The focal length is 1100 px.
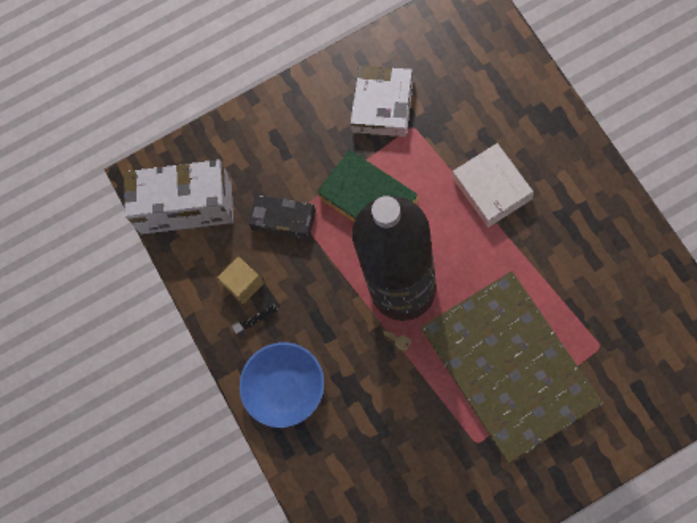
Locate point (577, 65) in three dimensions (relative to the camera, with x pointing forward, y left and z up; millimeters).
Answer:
(2346, -493, 421)

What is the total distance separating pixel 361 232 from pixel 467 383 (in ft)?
0.96

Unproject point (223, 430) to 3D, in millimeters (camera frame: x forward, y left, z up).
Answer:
(2198, 249, -335)

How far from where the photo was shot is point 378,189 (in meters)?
1.46

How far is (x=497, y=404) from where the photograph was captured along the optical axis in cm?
137.7

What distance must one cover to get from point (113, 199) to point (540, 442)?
4.282 ft

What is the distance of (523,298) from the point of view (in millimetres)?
1413

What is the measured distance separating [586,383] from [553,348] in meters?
0.06

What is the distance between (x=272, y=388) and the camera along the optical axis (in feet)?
4.68

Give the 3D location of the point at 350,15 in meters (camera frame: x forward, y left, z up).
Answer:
(2.440, -0.004, 0.549)

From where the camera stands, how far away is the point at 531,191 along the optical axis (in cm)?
144.0

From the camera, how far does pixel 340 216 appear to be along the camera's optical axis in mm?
1490

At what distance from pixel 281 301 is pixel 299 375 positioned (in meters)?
0.10

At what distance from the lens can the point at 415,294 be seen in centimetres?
133.4

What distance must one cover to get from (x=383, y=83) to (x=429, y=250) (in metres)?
0.35

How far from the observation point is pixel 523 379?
4.536 ft

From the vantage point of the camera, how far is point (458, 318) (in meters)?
1.41

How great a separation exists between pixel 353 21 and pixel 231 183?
1025mm
